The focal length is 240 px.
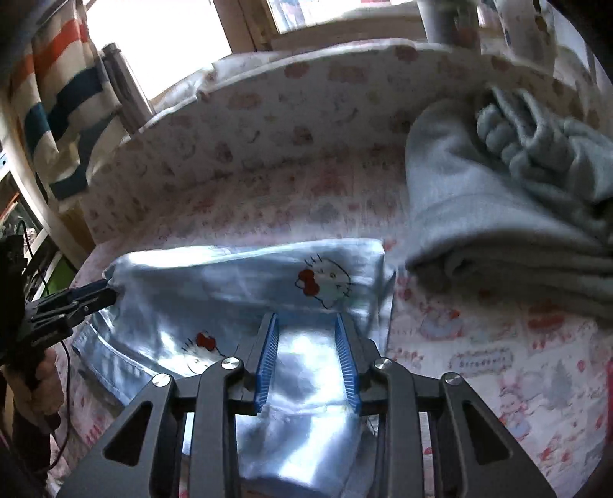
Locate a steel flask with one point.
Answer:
(123,88)

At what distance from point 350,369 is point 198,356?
0.338 feet

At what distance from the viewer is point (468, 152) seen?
15.1 centimetres

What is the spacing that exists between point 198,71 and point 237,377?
445 millimetres

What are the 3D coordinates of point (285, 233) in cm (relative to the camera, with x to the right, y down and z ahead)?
(-2.0, -2.3, 21.9)

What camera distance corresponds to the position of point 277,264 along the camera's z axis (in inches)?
5.57

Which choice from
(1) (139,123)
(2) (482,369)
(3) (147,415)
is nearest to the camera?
(3) (147,415)

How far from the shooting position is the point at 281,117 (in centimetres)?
26.1

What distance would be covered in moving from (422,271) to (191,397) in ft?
0.465

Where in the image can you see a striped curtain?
(50, 104)

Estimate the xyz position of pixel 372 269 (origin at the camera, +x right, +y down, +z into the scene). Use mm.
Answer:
(38, 6, 134)

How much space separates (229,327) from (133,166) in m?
0.416

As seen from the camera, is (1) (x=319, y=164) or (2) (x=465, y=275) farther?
(1) (x=319, y=164)

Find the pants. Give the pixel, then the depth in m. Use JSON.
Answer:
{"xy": [245, 291], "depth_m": 0.144}

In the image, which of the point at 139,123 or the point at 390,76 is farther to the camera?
the point at 139,123

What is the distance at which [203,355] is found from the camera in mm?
133

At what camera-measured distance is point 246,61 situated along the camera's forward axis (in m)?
0.259

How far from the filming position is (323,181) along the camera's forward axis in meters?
0.262

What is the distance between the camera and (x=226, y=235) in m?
0.242

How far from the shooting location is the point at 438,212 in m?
0.127
